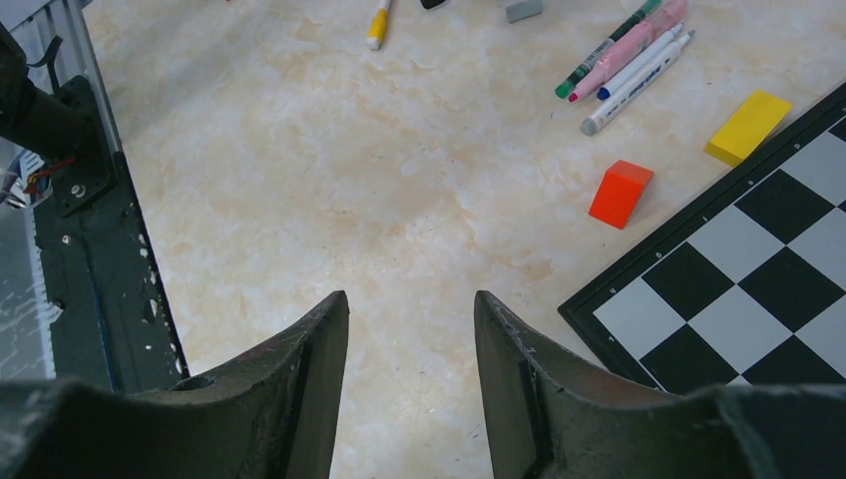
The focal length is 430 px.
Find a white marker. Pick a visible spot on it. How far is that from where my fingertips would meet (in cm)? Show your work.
Where the fingertips would meet: pixel (411, 302), depth ≈ 14.9 cm
White marker: pixel (664, 59), depth ≈ 31.4 cm
Ahead = object depth - fingertip depth = 31.4 - 14.9 = 16.5 cm
Right of the fingertips ≈ 18.2 cm
Down from the fingertips ≈ -15.5 cm
Total distance = √(ahead² + right² + down²) = √(16.5² + 18.2² + (-15.5)²) = 29.0 cm
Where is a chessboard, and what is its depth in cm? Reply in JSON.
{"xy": [714, 308], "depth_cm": 24.3}
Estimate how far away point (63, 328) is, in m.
0.399
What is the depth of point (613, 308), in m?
0.259
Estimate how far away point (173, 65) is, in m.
0.500
